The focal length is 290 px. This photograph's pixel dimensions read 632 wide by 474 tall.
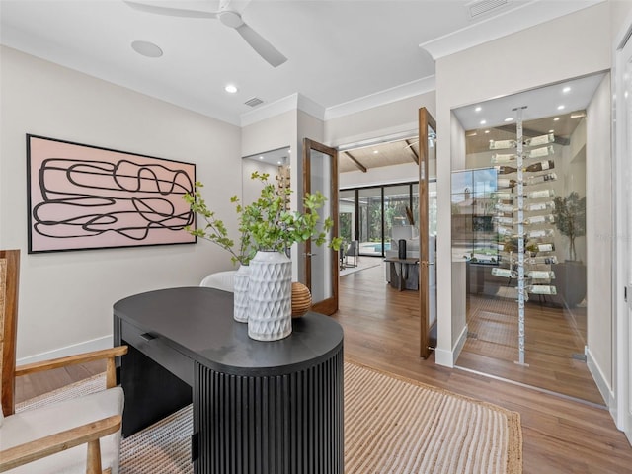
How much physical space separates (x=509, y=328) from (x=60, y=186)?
457cm

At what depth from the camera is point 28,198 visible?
252 centimetres

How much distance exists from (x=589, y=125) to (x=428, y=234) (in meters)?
1.52

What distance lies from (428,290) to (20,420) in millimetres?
2776

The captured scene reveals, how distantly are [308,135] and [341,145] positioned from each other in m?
0.48

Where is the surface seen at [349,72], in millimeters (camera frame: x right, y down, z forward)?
(358, -1778, 3092)

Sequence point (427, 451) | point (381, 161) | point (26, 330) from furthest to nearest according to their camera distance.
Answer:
point (381, 161) > point (26, 330) > point (427, 451)

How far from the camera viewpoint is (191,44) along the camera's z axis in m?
2.59

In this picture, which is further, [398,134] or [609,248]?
[398,134]

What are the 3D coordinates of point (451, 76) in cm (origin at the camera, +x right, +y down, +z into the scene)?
(122, -144, 257)

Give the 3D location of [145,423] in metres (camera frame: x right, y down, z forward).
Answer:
(-1.08, 1.18, 1.81)

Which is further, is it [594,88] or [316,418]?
[594,88]

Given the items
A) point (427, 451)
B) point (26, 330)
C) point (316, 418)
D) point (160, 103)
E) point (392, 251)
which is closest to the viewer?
point (316, 418)

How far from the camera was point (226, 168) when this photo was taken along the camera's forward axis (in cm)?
420

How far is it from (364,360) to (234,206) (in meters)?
2.80

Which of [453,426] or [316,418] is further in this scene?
[453,426]

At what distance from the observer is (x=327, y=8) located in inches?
86.0

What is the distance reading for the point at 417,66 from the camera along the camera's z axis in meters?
2.96

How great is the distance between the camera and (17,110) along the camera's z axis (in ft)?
8.13

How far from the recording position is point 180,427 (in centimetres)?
184

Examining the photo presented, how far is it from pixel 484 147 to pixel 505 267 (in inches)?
47.5

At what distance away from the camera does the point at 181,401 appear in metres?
2.02

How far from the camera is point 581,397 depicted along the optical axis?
2.11 meters
